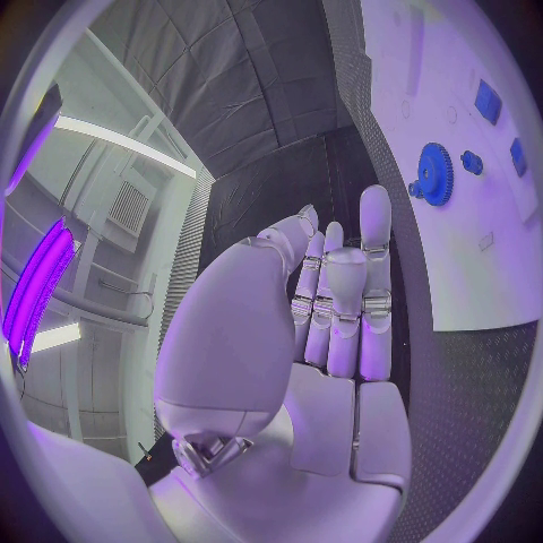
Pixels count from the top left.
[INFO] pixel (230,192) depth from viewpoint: 50 inches
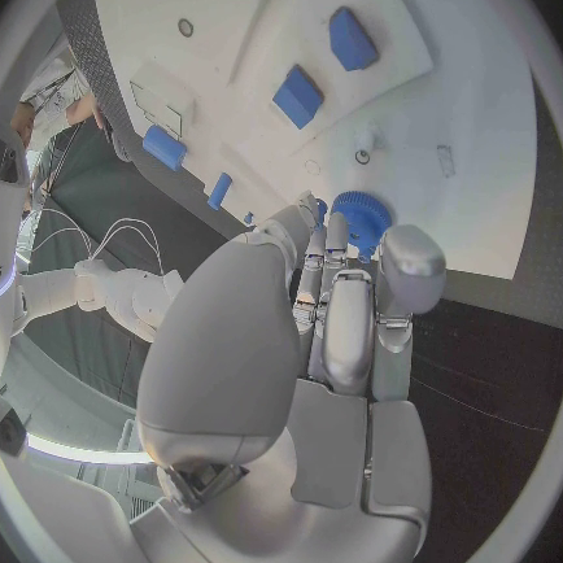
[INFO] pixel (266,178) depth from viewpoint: 7 inches
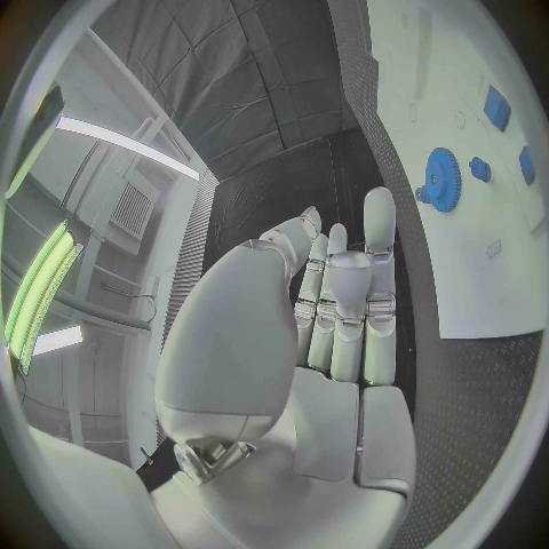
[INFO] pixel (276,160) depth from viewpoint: 45 inches
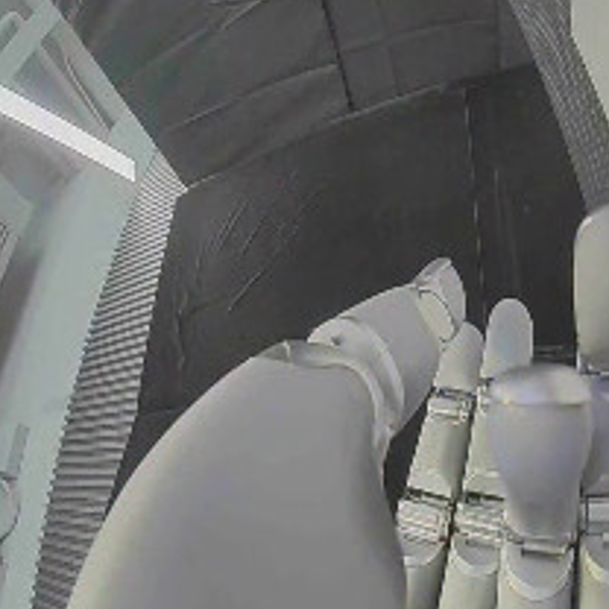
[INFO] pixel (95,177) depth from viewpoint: 90 inches
